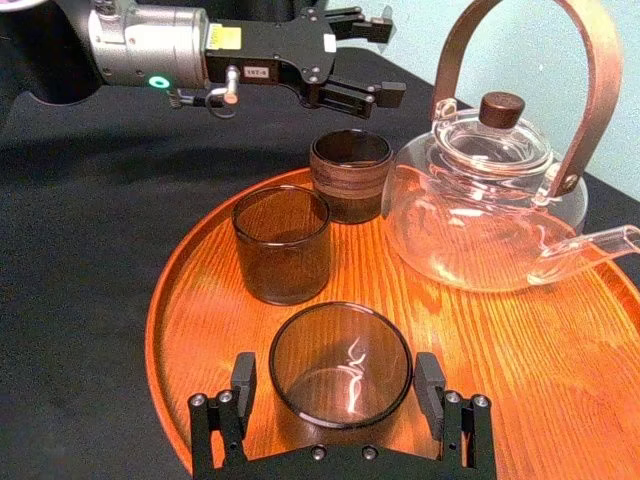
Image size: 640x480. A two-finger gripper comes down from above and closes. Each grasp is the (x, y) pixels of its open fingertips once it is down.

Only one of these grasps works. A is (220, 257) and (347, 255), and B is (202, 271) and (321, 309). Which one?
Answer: A

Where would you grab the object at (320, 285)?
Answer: [[222, 252], [344, 239]]

